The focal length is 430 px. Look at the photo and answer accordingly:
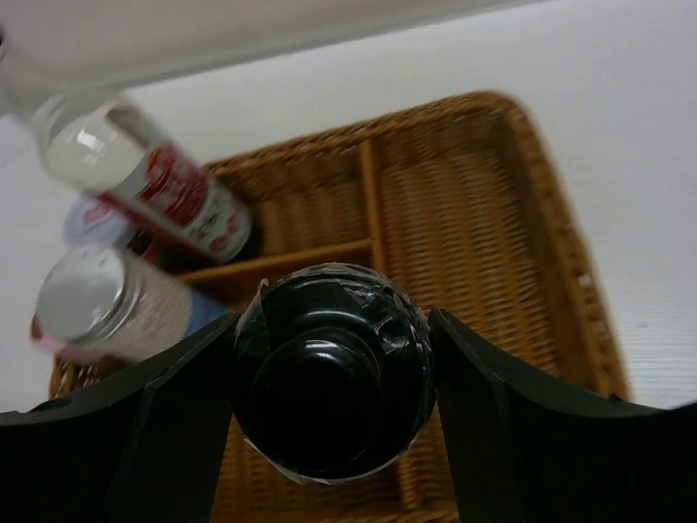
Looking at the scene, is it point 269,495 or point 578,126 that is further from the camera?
point 578,126

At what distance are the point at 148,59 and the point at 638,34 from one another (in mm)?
544

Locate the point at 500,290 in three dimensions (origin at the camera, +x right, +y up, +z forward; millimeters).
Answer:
(111, -19, 317)

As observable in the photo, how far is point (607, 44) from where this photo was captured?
379mm

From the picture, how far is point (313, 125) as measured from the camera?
437 mm

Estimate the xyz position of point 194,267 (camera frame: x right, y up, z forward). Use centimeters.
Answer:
(-13.1, -0.2, 36.0)

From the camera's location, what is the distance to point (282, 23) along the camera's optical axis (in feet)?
1.603

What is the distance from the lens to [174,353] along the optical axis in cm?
10.3

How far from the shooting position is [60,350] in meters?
0.276

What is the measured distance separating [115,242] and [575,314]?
31.7cm

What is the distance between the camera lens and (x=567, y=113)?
365 mm

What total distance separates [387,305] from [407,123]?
0.252 m

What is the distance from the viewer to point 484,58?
1.346 feet

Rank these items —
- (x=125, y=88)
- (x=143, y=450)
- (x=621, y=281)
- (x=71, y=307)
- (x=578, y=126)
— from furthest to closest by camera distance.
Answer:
(x=125, y=88), (x=578, y=126), (x=621, y=281), (x=71, y=307), (x=143, y=450)

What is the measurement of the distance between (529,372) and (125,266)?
0.709ft

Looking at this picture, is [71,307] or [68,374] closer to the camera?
[71,307]

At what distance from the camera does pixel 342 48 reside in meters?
0.467

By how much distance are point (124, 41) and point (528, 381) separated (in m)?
0.617

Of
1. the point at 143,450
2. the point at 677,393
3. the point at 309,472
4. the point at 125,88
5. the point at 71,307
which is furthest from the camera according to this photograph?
the point at 125,88

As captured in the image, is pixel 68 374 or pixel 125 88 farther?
pixel 125 88

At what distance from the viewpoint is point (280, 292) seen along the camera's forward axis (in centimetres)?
11.9

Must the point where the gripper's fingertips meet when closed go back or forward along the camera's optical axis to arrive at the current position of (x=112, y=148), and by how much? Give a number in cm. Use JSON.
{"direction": "forward", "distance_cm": 9.3}

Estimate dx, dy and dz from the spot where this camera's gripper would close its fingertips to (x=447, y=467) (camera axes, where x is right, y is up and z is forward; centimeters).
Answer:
(6.7, -11.1, 12.4)

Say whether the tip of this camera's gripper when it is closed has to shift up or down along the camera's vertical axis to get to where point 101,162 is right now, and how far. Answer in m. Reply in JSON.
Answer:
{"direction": "up", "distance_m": 0.077}

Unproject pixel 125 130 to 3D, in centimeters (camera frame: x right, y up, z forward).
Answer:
(-13.0, 7.8, 24.6)

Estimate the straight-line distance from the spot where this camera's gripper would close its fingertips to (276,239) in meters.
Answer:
0.254

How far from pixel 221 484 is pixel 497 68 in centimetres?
43.3
